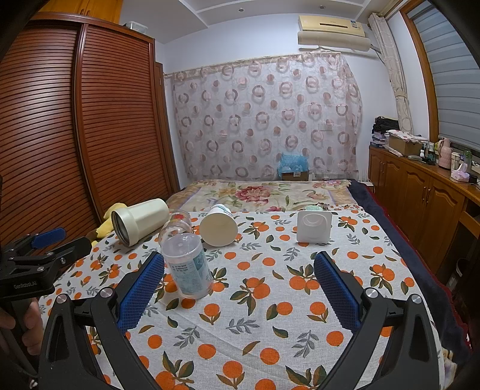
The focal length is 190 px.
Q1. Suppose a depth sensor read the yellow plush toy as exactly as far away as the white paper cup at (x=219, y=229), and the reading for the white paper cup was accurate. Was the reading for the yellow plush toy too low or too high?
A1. too low

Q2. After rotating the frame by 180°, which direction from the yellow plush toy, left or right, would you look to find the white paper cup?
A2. left

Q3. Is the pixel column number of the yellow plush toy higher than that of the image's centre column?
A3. no

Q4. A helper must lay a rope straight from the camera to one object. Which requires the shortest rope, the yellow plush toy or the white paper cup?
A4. the white paper cup

